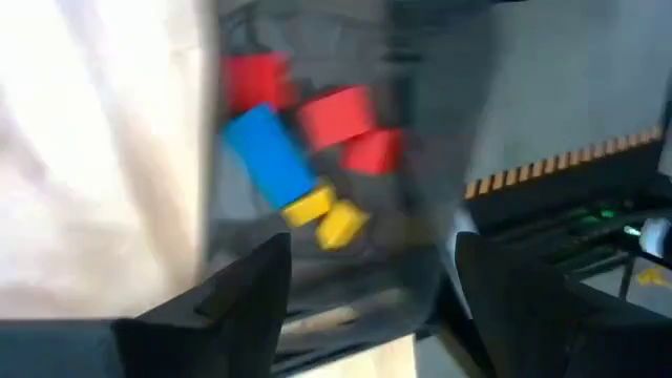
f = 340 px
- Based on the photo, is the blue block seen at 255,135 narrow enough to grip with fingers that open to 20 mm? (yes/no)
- No.
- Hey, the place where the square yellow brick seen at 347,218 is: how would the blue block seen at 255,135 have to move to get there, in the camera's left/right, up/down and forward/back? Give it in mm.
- Right 59 mm, down 55 mm, forward 38 mm.
